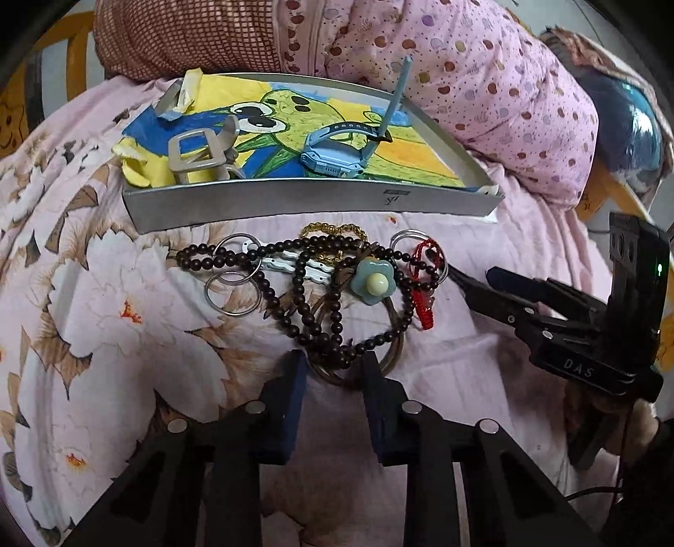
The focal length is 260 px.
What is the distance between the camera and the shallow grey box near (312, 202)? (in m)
0.162 meters
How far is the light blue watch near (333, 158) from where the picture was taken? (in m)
0.188 meters
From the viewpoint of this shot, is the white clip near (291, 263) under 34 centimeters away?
yep
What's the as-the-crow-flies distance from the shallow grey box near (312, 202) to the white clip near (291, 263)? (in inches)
1.9 inches
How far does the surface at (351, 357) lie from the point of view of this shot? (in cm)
12.1 centimeters
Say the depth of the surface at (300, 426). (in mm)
98 millimeters
